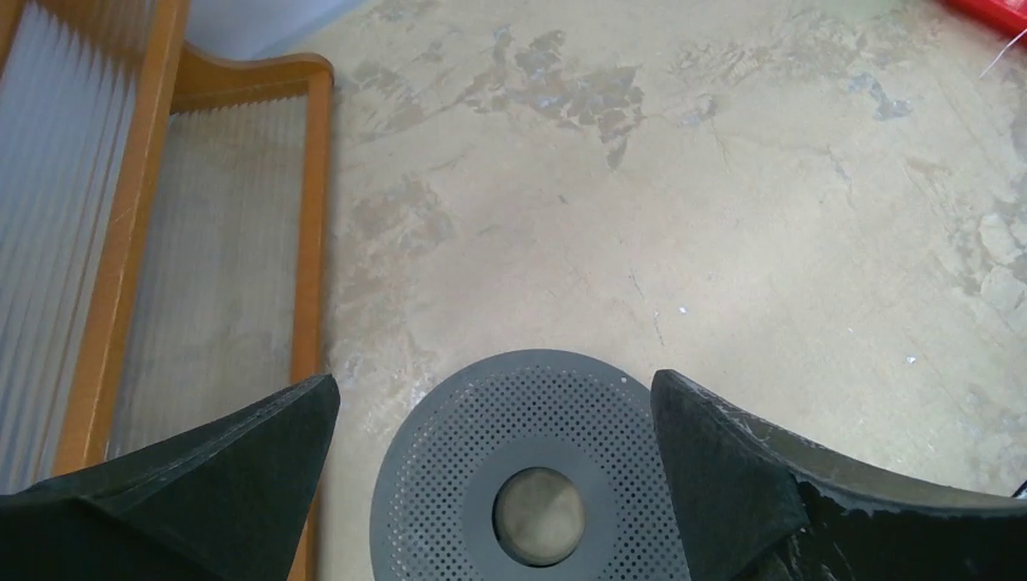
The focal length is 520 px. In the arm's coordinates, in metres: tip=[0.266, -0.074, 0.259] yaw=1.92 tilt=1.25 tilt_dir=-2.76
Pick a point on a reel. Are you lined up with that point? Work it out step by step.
Reel: at (449, 460)
Spot straight below the gripper: (538, 457)
Offset right in the picture: about -0.054 m
Offset up in the picture: about -0.002 m
Picture right, in the arm's axes = (cos(yaw), sin(yaw)) = (cos(1.92), sin(1.92)) = (-0.342, 0.940)
Picture up, in the arm's axes = (-sin(yaw), cos(yaw)) = (-0.940, -0.342)
Move = offset right * picture right + offset up * picture up = -0.054 * (-0.342, 0.940) + (-0.002) * (-0.940, -0.342) = (0.020, -0.050) m
Target = tip + move = (0.266, -0.074) + (0.020, -0.050) = (0.286, -0.124) m
Length of the move = sqrt(0.020^2 + (-0.050)^2) = 0.054 m
Lined up (within 0.02 m)? 0.054 >= 0.02, so no
